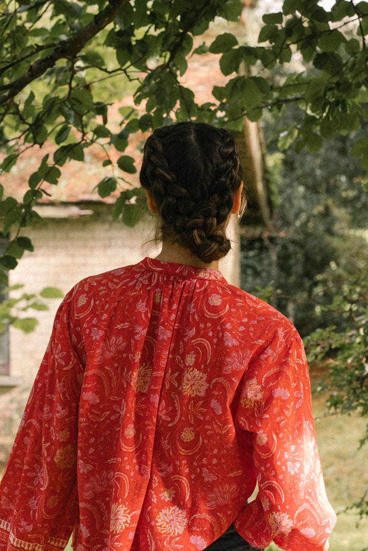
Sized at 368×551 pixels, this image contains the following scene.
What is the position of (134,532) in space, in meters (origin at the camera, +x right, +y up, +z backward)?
(-0.10, -0.52, -1.54)

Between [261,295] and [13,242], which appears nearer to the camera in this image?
[13,242]

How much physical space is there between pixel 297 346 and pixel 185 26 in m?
1.83

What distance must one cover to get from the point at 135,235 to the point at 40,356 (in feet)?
6.27

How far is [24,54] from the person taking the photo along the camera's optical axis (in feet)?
9.99

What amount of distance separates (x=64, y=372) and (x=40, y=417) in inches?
4.6

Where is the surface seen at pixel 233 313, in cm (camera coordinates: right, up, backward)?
(10, -8, -160)

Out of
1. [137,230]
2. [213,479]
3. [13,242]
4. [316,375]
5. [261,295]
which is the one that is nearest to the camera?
[213,479]

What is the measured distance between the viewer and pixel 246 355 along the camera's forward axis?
61.1 inches

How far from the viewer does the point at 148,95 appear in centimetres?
313

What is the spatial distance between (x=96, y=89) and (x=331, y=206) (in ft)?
37.8

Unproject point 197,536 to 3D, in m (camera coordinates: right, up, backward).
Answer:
(0.03, -0.52, -1.51)

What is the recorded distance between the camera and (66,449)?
5.46ft

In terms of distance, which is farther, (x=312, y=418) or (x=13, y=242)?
(x=13, y=242)

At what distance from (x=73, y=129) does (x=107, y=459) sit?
18.5ft

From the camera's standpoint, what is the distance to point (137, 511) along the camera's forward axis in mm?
1545

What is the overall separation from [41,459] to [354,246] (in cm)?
1419

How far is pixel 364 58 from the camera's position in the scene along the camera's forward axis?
9.92ft

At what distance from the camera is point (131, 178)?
8006 millimetres

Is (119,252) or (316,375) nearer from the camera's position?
(119,252)

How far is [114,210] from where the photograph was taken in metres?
3.17

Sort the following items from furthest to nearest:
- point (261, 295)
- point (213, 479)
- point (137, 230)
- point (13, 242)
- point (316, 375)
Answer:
point (316, 375), point (137, 230), point (261, 295), point (13, 242), point (213, 479)

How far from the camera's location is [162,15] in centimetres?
308
